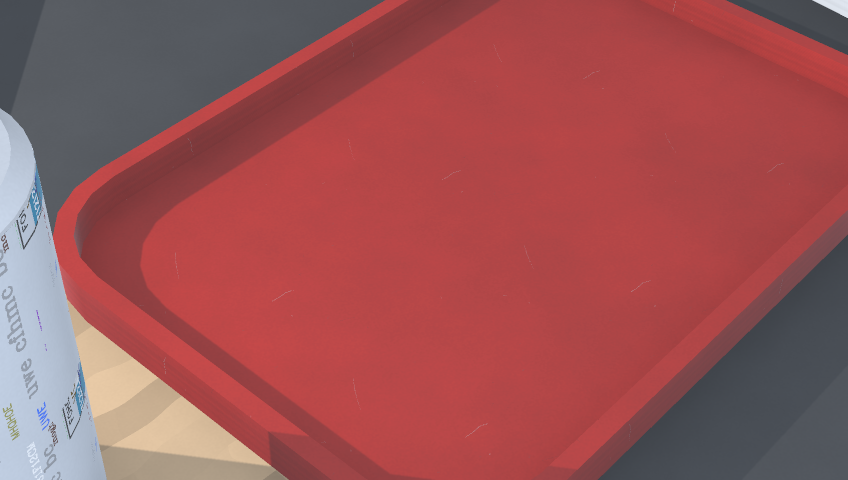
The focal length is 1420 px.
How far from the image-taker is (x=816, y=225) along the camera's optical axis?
432 millimetres

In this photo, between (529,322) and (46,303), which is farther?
(529,322)

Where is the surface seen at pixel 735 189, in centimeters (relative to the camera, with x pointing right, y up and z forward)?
(10.1, 1.6, 46.2)

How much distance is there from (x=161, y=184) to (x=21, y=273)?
17.8 centimetres

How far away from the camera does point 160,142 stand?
45.7cm

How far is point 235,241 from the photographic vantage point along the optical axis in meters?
0.440

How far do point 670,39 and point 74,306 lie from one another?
239mm

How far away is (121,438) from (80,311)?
5.0 centimetres

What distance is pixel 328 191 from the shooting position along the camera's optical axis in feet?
1.504

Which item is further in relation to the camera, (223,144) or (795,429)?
(223,144)

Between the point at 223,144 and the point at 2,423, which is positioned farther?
the point at 223,144

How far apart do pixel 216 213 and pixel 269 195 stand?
0.018m

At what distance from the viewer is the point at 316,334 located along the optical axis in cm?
41.2

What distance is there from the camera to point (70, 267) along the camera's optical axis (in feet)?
1.359

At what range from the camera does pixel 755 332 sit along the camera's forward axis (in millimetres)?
421

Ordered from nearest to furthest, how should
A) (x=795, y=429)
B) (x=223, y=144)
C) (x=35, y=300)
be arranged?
(x=35, y=300)
(x=795, y=429)
(x=223, y=144)

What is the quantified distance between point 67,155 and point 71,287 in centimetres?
7.7

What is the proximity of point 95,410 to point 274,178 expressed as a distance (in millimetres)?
105

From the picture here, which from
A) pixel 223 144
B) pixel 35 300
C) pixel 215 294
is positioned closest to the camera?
pixel 35 300

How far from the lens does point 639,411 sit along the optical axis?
0.378 meters

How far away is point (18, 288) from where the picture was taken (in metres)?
0.284

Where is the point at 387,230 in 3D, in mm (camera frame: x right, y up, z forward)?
(-11, 3, 445)

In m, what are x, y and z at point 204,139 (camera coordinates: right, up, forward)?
(-0.073, 0.033, 0.470)
